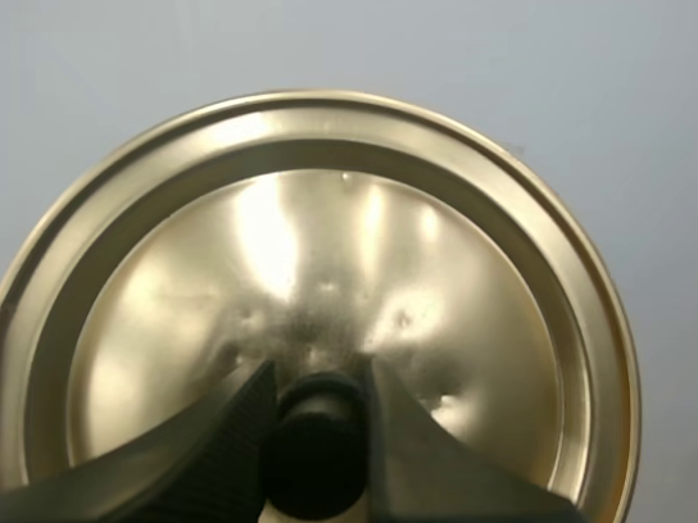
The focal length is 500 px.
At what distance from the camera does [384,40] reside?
284mm

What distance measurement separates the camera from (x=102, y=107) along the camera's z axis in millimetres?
290

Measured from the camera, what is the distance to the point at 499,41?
10.99 inches

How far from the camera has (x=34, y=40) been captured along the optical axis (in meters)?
0.288

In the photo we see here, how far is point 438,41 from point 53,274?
22.9cm

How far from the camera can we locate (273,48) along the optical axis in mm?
288

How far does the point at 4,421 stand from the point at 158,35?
0.228 m

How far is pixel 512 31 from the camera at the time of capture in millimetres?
278

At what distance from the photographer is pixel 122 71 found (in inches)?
11.42

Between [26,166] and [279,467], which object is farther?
[26,166]

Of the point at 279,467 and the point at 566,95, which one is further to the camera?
the point at 566,95

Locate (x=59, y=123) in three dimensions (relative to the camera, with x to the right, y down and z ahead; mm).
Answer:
(-165, -79, 290)

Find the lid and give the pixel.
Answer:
[302,259]

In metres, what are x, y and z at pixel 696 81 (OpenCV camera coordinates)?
(0.203, -0.106, 0.278)

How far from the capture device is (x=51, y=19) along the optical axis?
288mm

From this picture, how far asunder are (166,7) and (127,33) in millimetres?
27

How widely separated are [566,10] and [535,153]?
8.4cm
